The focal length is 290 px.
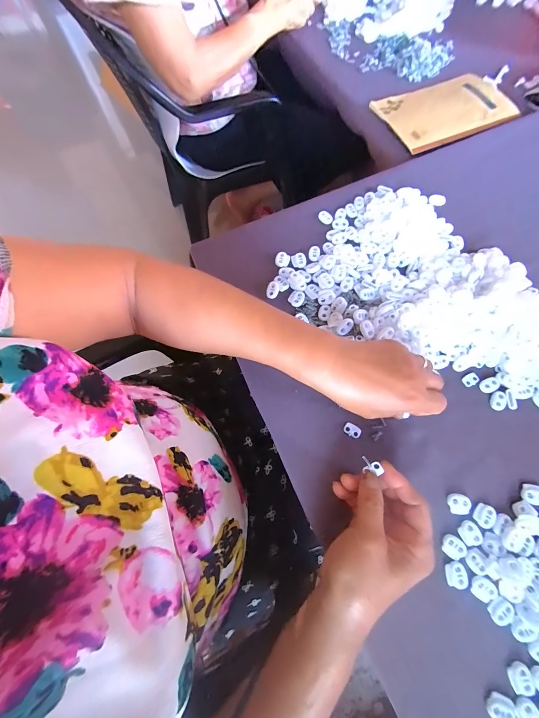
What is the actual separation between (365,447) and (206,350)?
0.667 ft

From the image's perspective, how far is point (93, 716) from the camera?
0.140m

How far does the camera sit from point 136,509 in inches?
7.55

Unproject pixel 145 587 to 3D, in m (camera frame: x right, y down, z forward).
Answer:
(-0.074, 0.137, 0.174)

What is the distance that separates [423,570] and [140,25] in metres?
0.789

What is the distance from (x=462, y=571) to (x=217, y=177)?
2.958ft

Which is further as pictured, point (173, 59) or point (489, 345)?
point (173, 59)

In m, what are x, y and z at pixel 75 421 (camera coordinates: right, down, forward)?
(-0.121, 0.039, 0.181)

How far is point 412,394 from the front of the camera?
10.50 inches

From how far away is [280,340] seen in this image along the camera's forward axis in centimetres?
26.8

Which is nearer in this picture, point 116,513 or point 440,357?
point 116,513

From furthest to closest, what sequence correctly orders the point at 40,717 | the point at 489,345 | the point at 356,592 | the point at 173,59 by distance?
the point at 173,59 > the point at 489,345 > the point at 356,592 > the point at 40,717

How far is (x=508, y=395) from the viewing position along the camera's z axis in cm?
33.3

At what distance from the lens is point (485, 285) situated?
1.176 ft

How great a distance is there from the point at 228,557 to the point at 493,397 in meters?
0.339

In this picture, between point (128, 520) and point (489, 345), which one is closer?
point (128, 520)

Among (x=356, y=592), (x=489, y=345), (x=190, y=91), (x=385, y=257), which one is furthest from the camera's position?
(x=190, y=91)

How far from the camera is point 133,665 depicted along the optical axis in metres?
0.153

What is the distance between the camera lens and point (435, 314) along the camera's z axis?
0.349m

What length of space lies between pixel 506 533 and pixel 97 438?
0.381 m

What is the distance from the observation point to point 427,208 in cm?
42.2

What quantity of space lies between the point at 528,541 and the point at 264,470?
29.0cm

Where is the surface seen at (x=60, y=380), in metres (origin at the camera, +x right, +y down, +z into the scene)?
(-0.133, 0.014, 0.185)
